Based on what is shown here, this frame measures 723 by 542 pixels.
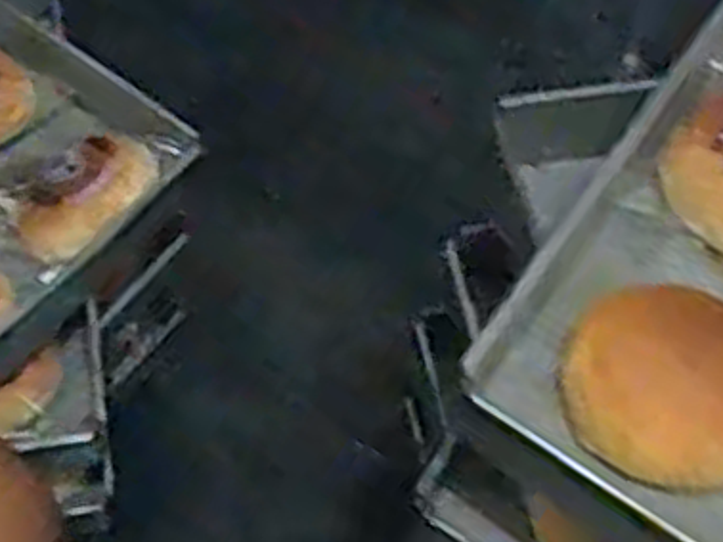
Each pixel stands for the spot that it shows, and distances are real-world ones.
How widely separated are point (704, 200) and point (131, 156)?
353 mm

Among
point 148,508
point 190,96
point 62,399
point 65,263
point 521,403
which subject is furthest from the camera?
point 190,96

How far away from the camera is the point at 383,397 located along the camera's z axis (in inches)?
45.16

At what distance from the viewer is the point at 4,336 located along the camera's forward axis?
0.732 m

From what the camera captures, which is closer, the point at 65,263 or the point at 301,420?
the point at 65,263

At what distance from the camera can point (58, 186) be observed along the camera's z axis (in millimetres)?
792

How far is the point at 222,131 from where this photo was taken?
1.230 meters

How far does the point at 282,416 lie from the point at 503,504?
47.9 centimetres

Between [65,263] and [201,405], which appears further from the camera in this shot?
[201,405]

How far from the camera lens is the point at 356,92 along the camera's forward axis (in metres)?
1.299

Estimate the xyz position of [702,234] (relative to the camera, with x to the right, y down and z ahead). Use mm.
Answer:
(175, -19, 654)

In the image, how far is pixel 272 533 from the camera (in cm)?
108.9

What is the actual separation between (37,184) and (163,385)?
1.003ft

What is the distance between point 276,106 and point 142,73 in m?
0.157

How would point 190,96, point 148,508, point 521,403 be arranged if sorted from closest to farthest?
point 521,403 → point 148,508 → point 190,96

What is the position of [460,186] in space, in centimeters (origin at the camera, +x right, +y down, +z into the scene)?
(10.0, -8.7, 127.5)

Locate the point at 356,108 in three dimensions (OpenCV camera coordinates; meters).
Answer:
(-0.005, -0.170, 1.282)

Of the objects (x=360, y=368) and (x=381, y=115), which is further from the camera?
(x=381, y=115)

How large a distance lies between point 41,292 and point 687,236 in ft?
1.234

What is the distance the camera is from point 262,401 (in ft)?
3.622

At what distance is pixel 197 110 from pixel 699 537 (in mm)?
781

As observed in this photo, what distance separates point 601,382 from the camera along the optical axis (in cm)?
56.5

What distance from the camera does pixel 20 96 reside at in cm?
83.3
